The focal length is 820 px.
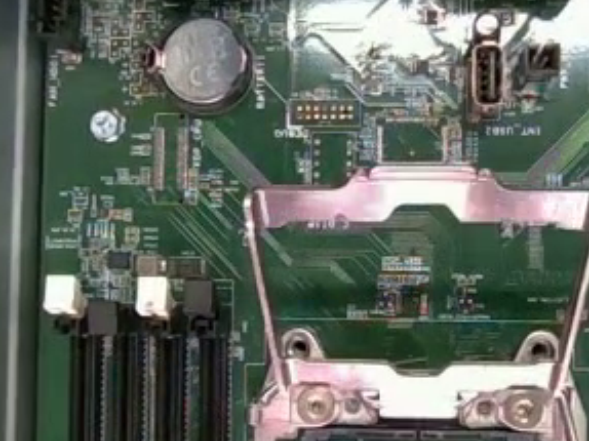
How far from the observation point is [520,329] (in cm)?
18.2

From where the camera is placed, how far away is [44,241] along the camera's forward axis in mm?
199

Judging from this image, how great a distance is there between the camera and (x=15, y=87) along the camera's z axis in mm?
194

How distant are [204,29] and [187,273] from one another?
0.186ft

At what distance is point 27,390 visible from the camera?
7.65 inches

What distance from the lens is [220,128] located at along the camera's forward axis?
0.641 ft

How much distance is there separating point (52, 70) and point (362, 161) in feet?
0.256

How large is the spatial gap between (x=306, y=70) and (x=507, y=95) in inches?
1.86

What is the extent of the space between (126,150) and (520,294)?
9.9 cm

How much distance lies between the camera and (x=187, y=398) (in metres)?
0.189

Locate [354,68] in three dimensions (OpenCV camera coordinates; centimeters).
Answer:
(1.4, -3.6, 19.2)

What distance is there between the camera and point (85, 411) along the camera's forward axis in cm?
19.1

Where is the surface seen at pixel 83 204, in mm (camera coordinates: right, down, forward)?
(-50, -4, 198)

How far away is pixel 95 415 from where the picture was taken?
0.625 feet

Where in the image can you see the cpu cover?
(421,199)
